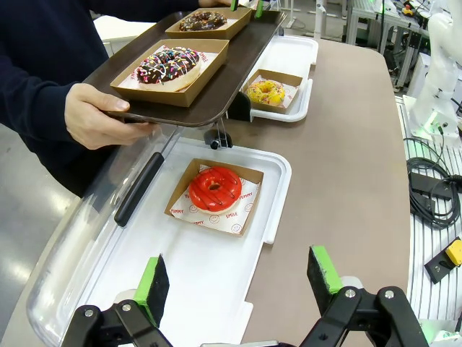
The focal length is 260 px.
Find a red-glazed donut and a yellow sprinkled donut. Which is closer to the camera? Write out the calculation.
Red-glazed donut: pixel (215, 189), depth ≈ 45.5 cm
Yellow sprinkled donut: pixel (263, 92), depth ≈ 62.3 cm
Compare the depths: 45.5 < 62.3
Closer: red-glazed donut
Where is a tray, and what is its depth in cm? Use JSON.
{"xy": [247, 45], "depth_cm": 38.6}
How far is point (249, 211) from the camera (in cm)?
45.0
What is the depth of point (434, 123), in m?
0.676
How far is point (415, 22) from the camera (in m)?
1.378
